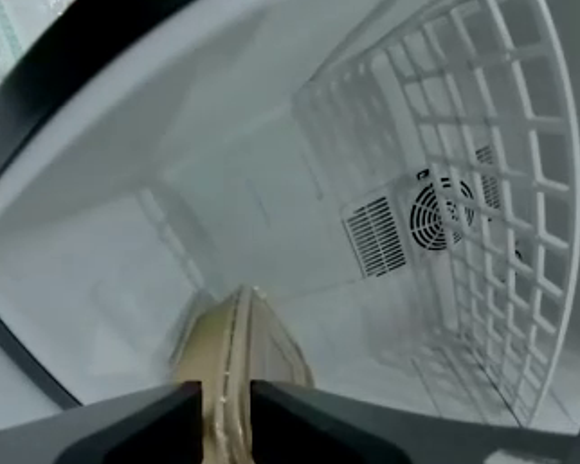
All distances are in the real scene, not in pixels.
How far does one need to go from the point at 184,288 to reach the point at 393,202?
8.91 inches

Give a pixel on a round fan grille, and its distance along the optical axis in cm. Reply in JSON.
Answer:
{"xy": [429, 211], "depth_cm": 28.5}

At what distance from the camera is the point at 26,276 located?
0.080m

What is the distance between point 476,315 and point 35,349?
0.374m

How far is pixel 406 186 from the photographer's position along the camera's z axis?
285 mm

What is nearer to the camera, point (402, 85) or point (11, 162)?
point (11, 162)

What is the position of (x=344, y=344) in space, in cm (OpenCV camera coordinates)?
(7.7, 14.8, 35.1)

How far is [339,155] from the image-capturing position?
0.269 meters

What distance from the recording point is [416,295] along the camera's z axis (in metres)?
0.336

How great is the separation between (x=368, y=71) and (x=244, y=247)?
212 mm

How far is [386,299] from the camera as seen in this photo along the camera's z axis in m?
0.334

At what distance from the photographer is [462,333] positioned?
0.325 meters

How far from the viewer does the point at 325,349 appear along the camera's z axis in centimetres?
35.0

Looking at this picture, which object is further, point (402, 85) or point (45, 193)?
point (402, 85)

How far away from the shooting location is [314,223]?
29.1 cm

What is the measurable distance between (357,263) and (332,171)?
10.8cm

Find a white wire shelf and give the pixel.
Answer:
[512,184]

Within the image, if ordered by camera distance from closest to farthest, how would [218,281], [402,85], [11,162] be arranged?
[11,162] → [402,85] → [218,281]

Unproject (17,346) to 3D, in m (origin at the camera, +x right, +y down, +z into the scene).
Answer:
(-0.114, 0.049, 0.074)
